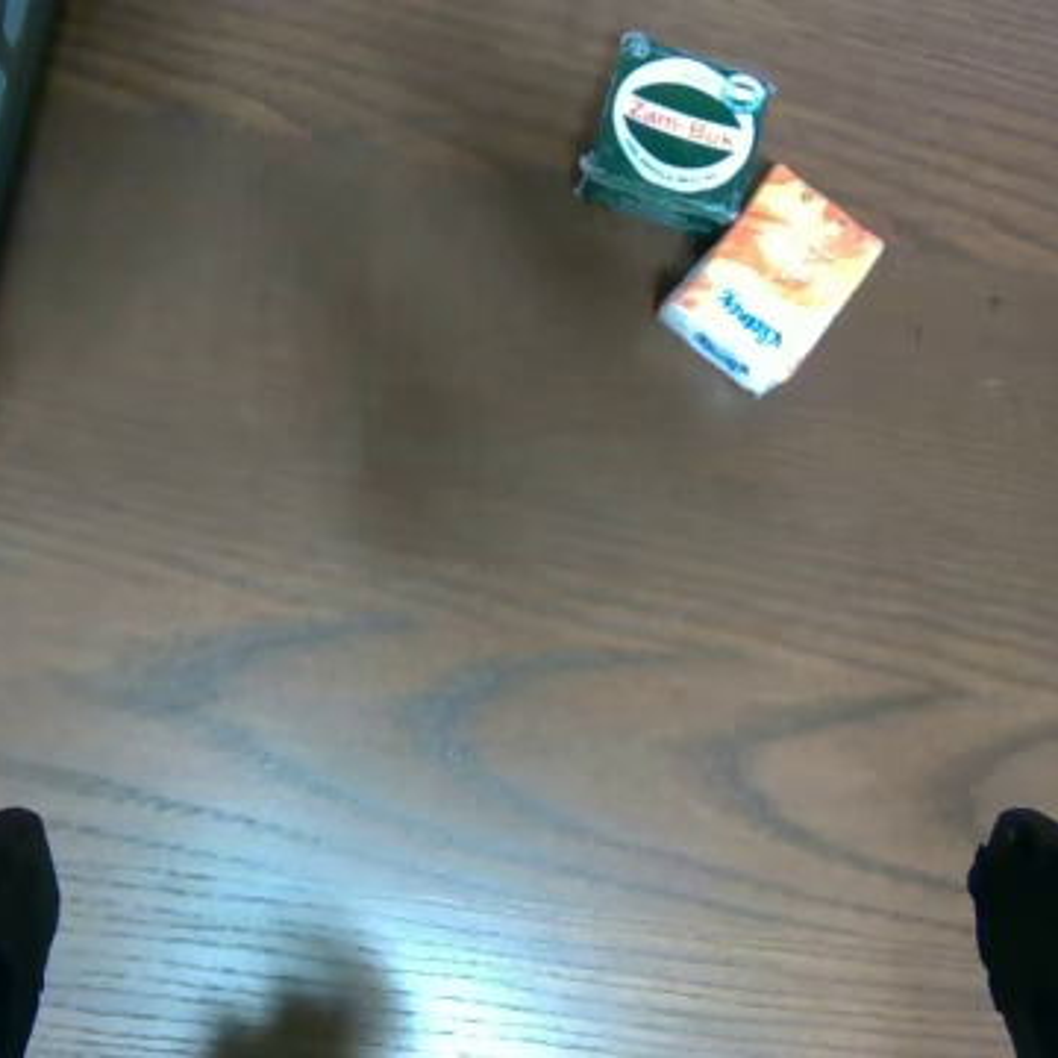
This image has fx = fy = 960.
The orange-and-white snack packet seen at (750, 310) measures 5 centimeters across.
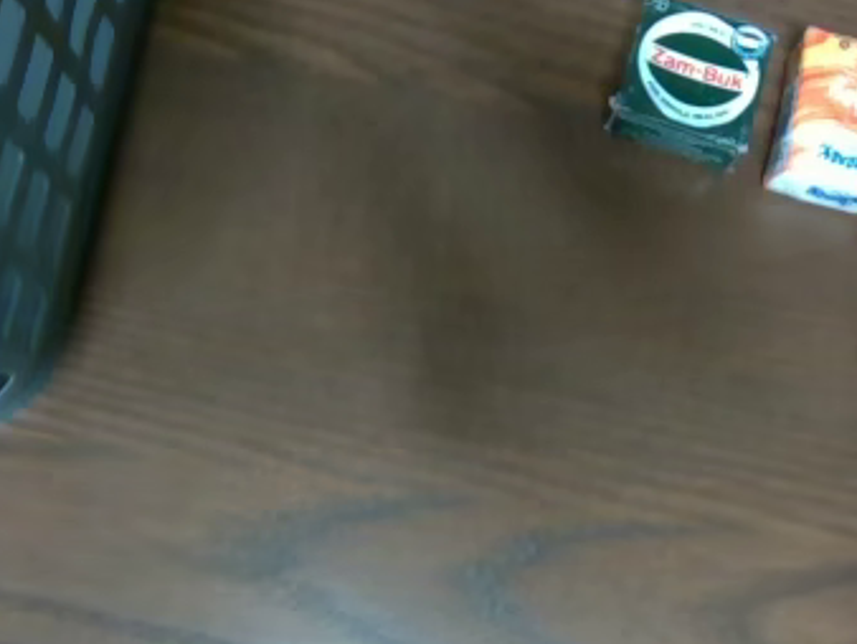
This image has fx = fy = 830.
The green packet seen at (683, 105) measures 6 centimeters across.
